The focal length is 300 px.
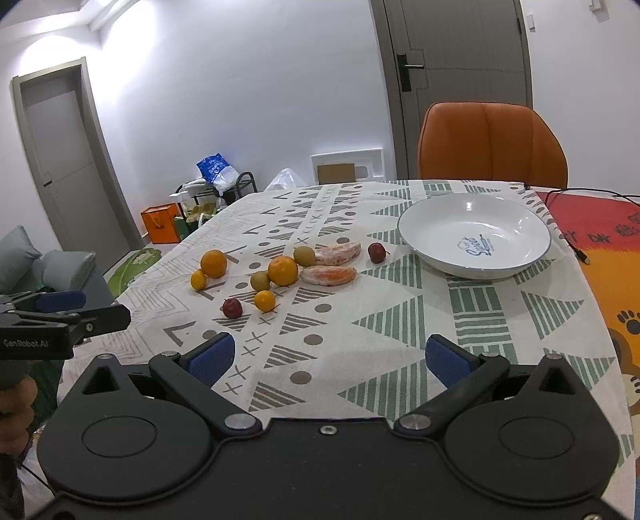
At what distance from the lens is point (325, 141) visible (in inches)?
70.63

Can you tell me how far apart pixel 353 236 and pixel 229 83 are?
1885mm

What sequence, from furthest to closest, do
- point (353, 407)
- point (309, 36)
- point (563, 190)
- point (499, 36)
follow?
point (309, 36) → point (499, 36) → point (563, 190) → point (353, 407)

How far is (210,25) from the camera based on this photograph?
145.6 cm

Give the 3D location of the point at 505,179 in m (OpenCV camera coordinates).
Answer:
(0.533, -0.257, 0.761)

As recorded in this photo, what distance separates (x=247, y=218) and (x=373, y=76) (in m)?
1.401

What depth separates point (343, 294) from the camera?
34.4 cm

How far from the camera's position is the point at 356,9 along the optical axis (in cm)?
125.4

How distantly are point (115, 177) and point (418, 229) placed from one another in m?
2.880

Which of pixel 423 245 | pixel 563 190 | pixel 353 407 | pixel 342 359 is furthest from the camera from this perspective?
pixel 563 190

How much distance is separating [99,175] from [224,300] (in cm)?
283.0

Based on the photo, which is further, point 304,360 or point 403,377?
point 304,360

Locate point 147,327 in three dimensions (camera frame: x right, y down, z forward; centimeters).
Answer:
(-24.3, 8.5, 34.1)

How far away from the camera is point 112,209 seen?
2.317 m

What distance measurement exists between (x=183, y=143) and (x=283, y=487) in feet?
8.284

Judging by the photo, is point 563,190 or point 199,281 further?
point 563,190

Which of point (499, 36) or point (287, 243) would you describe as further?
point (499, 36)

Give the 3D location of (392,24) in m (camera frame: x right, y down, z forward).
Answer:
(0.359, -1.364, 1.261)

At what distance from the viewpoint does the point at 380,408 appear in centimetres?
21.3

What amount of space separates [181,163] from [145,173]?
52.2 centimetres

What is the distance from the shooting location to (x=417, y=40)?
1.284 metres

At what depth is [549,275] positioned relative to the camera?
29.3 cm

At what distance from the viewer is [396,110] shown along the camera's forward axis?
5.133 ft
